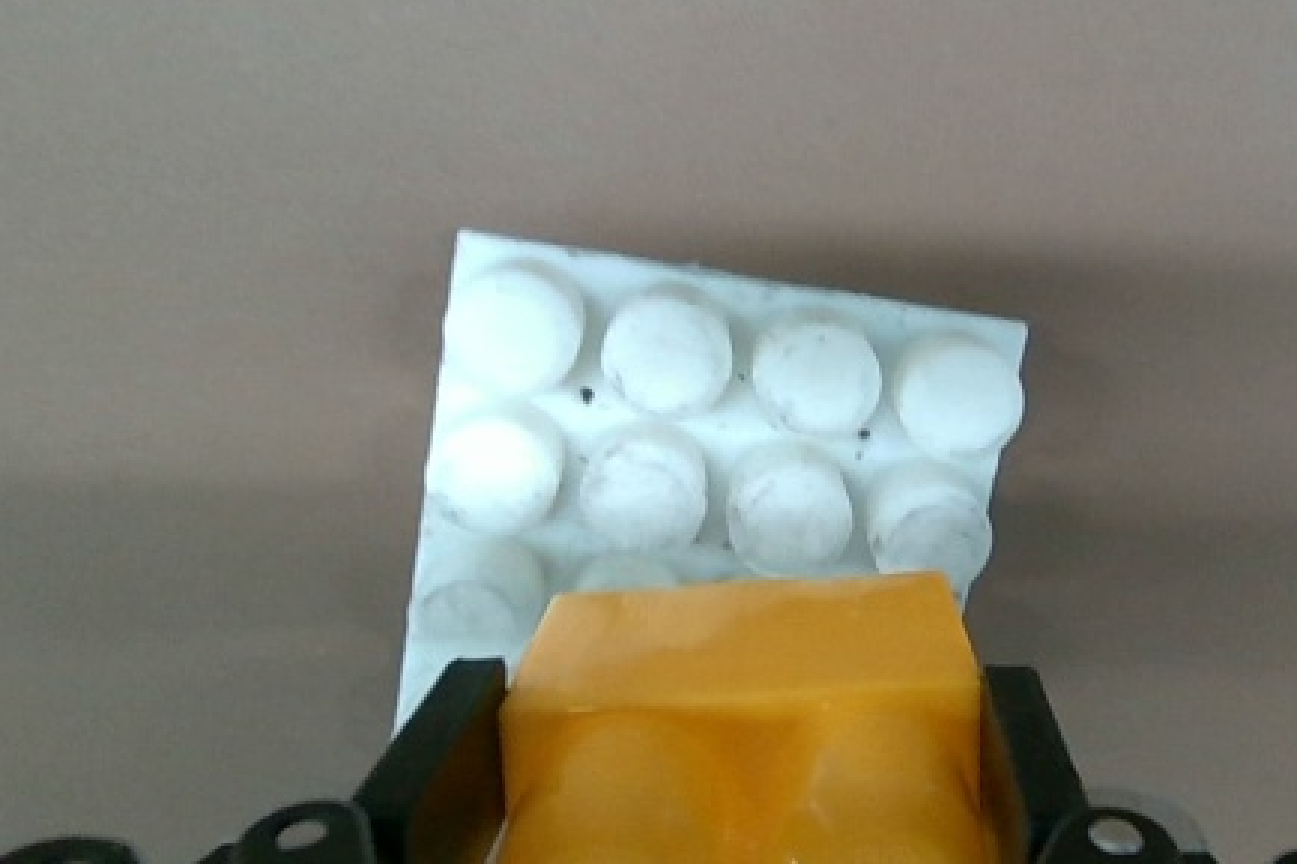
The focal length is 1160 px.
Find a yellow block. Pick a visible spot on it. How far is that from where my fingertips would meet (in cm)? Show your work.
Where the fingertips would meet: at (743, 719), depth: about 16.4 cm
Yellow block: at (724, 745), depth: about 14.7 cm
Forward = object depth - fingertip depth = 14.7 - 16.4 = -1.7 cm
Right of the fingertips: about -0.1 cm
Down from the fingertips: about -0.3 cm
Straight-line distance = sqrt(forward^2 + right^2 + down^2) = sqrt((-1.7)^2 + (-0.1)^2 + (-0.3)^2) = 1.7 cm
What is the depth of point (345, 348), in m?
0.260
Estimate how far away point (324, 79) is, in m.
0.246
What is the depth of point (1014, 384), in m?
0.259
